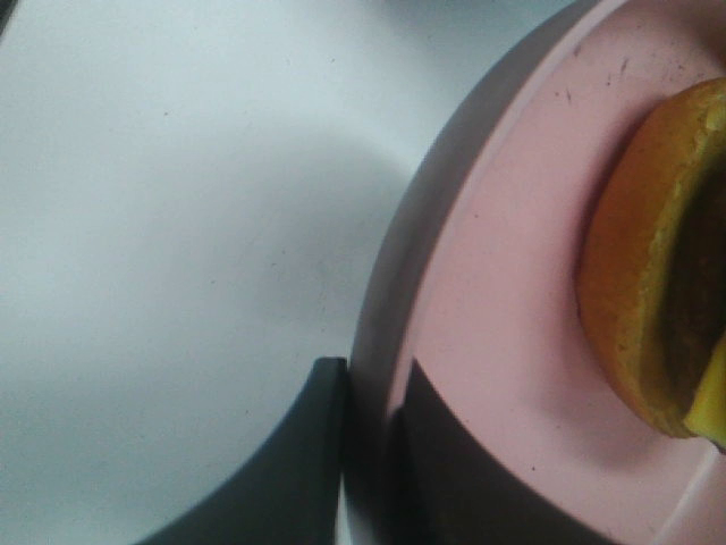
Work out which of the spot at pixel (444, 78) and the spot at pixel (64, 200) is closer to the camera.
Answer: the spot at pixel (64, 200)
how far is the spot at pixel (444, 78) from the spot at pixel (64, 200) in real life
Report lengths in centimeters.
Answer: 21.2cm
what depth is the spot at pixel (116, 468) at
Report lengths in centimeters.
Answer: 23.9cm
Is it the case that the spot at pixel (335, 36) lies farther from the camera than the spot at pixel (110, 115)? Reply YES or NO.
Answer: YES
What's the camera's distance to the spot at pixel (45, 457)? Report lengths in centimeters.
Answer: 21.9cm
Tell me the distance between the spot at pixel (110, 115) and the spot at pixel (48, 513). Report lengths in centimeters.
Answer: 15.7cm
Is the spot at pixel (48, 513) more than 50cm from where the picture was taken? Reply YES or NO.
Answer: NO
